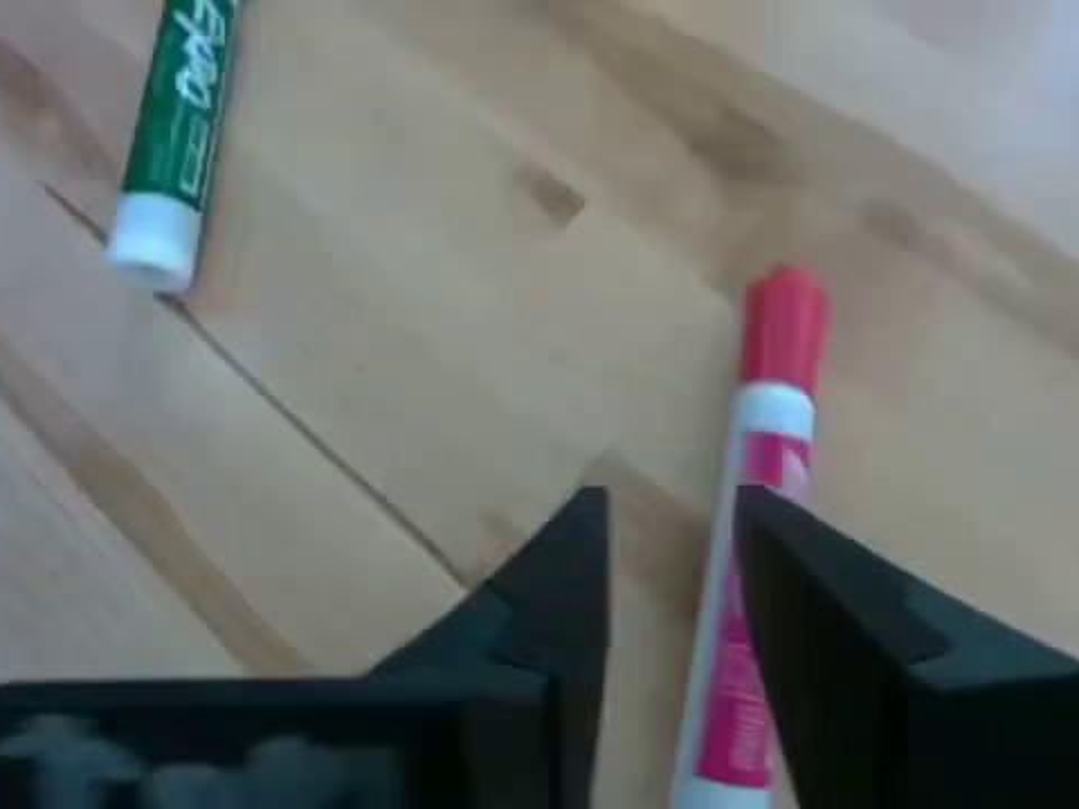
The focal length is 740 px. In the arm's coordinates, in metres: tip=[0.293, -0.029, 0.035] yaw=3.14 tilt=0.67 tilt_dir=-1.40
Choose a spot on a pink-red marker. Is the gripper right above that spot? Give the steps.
Pink-red marker: pixel (736, 693)
Spot straight below the gripper: (697, 551)
Gap right in the image ≈ 0.007 m
Gap up in the image ≈ -0.026 m
Image right, in the arm's axes = (cos(yaw), sin(yaw)) = (cos(3.14), sin(3.14)) = (-1.000, 0.002)
Image up, in the arm's axes = (-sin(yaw), cos(yaw)) = (-0.002, -1.000)
Move = gap right × image right + gap up × image up = 0.007 × (-1.000, 0.002) + (-0.026) × (-0.002, -1.000) = (-0.007, 0.026) m
New position = tip + move = (0.293, -0.029) + (-0.007, 0.026) = (0.286, -0.003) m
Distance to move = √((-0.007)² + 0.026²) = 0.027 m
Lined up (within 0.02 m)? 0.027 ≥ 0.02, so no
